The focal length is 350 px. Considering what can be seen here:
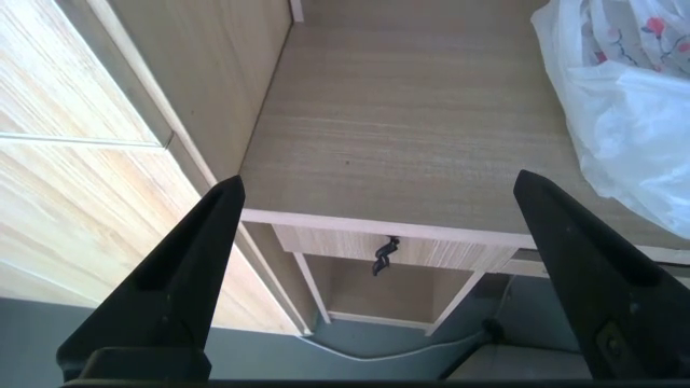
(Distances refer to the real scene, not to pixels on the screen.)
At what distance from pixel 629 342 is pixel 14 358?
4.665 ft

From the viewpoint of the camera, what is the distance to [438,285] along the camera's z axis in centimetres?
85.8

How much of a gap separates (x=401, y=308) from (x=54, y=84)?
0.846m

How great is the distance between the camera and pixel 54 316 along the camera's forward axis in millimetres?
1045

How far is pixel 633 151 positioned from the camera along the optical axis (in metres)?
0.323

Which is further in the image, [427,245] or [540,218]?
[427,245]

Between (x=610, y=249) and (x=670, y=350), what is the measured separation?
0.027 m

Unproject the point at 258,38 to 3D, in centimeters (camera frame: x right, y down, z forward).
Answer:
(-10.7, -19.8, 42.1)

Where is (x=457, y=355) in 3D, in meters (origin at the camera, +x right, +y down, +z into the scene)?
(0.308, 0.425, 0.971)

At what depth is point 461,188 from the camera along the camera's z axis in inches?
15.00

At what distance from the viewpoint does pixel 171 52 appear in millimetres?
259

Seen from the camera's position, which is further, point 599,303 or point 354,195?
point 354,195

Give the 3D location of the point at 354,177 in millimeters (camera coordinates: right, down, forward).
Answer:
(9, -27, 391)

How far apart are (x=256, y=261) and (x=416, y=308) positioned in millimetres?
550

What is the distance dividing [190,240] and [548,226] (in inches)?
4.18

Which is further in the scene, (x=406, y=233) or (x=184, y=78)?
(x=406, y=233)

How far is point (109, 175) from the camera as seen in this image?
31.9cm

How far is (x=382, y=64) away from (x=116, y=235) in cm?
41.9

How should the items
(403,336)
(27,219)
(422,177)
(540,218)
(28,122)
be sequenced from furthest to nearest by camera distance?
(403,336), (27,219), (422,177), (28,122), (540,218)

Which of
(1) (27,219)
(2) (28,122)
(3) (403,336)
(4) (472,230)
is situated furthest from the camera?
(3) (403,336)

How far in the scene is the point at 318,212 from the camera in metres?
0.370

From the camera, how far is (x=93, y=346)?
0.068 meters

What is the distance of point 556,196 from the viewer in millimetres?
107
